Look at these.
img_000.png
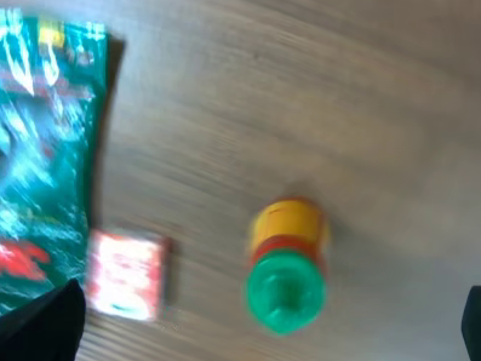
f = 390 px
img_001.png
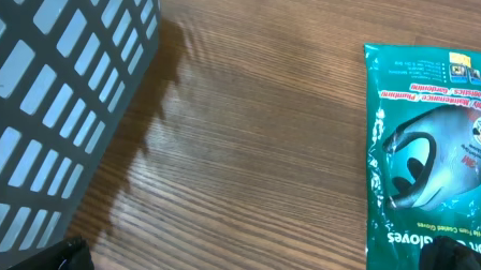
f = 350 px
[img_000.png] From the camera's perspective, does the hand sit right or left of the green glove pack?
right
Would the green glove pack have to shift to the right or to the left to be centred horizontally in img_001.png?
left
